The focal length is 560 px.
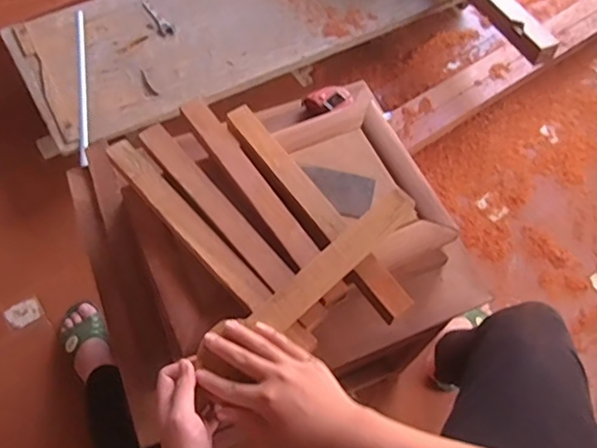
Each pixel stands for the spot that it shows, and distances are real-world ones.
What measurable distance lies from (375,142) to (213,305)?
31.5 cm

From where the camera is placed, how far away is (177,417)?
1.677ft

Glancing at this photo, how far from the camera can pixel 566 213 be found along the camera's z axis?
4.532ft

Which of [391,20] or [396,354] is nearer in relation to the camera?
[396,354]

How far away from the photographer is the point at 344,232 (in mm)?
661

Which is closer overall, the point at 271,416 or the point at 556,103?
the point at 271,416

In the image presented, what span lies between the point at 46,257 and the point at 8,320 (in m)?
0.153

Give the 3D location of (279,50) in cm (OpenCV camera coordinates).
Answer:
(-4.7, -43.9, 141.1)

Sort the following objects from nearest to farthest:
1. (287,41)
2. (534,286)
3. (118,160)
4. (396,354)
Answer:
1. (118,160)
2. (396,354)
3. (534,286)
4. (287,41)

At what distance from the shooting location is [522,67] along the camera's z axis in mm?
1510

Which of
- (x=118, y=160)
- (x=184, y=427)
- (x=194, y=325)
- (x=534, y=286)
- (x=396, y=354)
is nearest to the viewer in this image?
(x=184, y=427)

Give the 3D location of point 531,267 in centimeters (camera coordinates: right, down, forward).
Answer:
(54.9, 10.2, 131.3)

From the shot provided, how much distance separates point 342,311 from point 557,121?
3.576 ft

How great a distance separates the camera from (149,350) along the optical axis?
68.6cm

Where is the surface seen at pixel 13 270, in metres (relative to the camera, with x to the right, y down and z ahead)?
(-0.634, 0.102, 1.242)

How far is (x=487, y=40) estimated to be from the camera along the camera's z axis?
163.9 cm

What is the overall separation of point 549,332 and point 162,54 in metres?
1.107

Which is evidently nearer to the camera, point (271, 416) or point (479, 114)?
point (271, 416)

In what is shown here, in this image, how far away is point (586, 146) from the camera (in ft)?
4.851

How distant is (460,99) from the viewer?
1.477 metres

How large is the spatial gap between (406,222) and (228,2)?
100.9 centimetres

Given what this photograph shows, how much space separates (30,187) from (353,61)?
34.95 inches

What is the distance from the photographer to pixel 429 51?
1602mm
